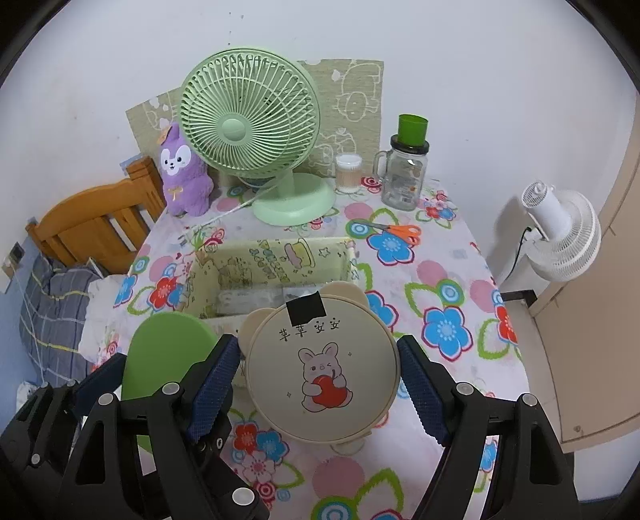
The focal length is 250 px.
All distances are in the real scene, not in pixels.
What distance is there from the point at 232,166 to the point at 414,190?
12.61 inches

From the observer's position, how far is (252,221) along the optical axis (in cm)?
47.3

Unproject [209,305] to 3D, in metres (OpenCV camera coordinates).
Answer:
(-0.142, 0.041, 0.298)

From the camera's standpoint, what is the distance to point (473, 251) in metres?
0.39

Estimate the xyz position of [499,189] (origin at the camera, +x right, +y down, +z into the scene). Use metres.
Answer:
(0.535, -0.252, 0.553)

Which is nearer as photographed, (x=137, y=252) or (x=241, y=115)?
(x=241, y=115)

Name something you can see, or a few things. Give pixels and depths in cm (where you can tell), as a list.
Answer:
- glass jar (404, 176)
- green desk fan (256, 132): 27.3 cm

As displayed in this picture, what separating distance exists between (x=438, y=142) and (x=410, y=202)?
0.21 meters

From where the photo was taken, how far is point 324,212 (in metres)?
0.46

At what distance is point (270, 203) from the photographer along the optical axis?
46.8cm

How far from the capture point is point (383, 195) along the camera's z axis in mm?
470

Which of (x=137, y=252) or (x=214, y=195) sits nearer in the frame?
(x=214, y=195)

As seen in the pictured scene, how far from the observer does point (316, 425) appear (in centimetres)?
9.7

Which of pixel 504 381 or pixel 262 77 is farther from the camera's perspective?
pixel 504 381

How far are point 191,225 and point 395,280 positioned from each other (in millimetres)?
433

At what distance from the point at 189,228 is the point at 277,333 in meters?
0.47

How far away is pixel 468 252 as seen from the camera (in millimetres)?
387

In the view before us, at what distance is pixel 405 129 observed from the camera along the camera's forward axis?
345mm
